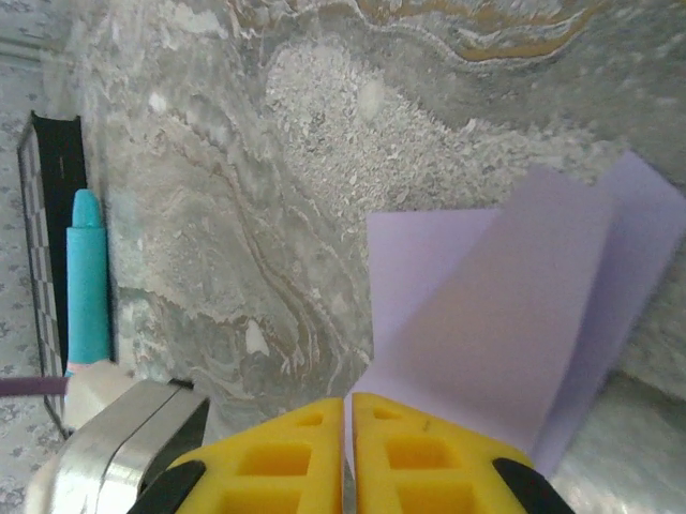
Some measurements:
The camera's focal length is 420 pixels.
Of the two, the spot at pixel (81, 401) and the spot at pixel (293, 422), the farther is the spot at pixel (81, 401).
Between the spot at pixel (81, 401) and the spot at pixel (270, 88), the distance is 5.5 in.
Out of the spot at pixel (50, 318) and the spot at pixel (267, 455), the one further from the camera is the spot at pixel (50, 318).
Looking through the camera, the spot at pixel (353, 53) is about 5.5 in away.
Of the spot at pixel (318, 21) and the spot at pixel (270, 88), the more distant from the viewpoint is the spot at pixel (270, 88).
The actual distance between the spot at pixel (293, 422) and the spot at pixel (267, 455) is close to 0.3 in.
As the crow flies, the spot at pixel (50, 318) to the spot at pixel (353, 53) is 18.7 in.
